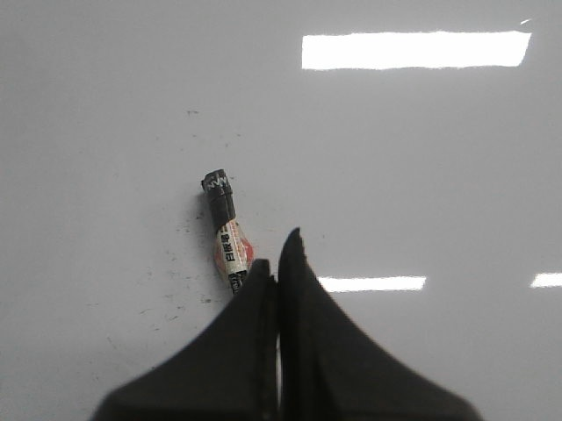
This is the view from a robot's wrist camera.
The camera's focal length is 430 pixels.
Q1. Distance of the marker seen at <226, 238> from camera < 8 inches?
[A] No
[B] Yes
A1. [A] No

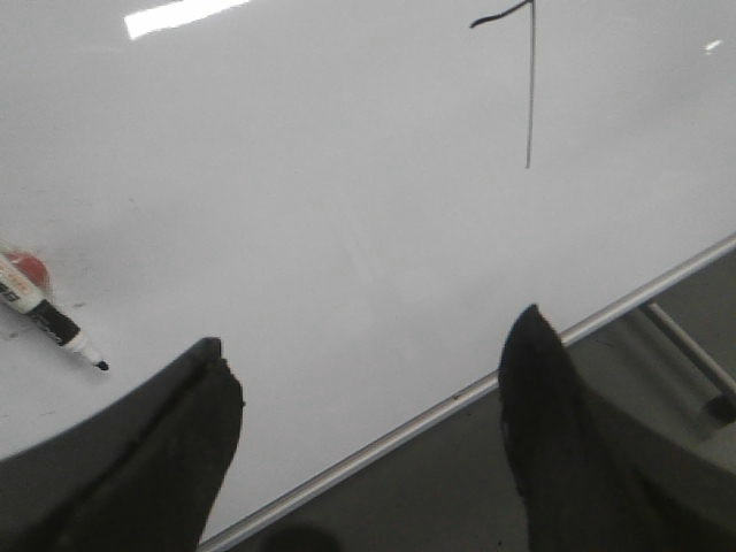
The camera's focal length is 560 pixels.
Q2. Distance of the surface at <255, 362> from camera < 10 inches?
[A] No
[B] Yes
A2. [A] No

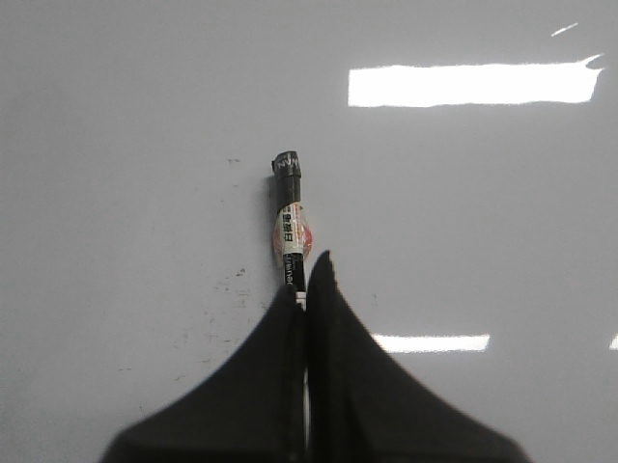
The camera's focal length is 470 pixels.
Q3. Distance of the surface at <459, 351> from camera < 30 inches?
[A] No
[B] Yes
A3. [B] Yes

